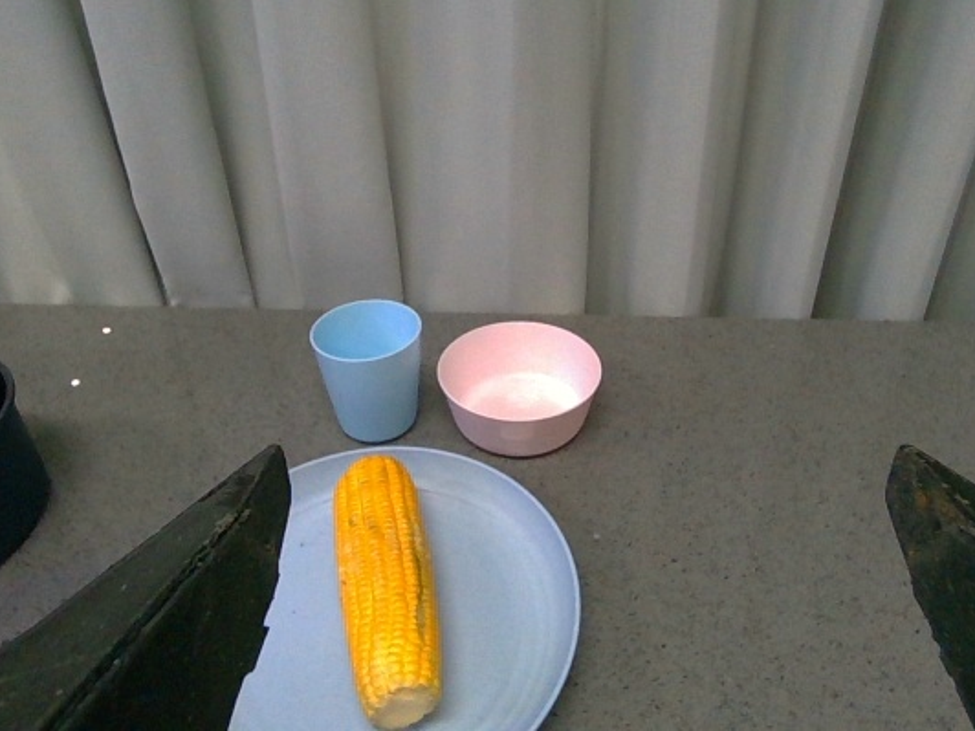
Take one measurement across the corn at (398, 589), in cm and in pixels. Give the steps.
True span ≈ 4.7 cm
Edges: (341, 596), (433, 586)
Apparent span = √((433 − 341)² + (596 − 586)²) = 93 px
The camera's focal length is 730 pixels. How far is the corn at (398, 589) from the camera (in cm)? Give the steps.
Depth = focal length × true span / apparent span = 730 × 4.7 / 93 = 36.9 cm
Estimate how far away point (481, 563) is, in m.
0.427
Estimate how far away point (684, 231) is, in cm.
64.3
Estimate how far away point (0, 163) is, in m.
0.632
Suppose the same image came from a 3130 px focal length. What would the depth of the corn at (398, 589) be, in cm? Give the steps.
Depth = focal length × true span / apparent span = 3130 × 4.7 / 93 = 158.2 cm
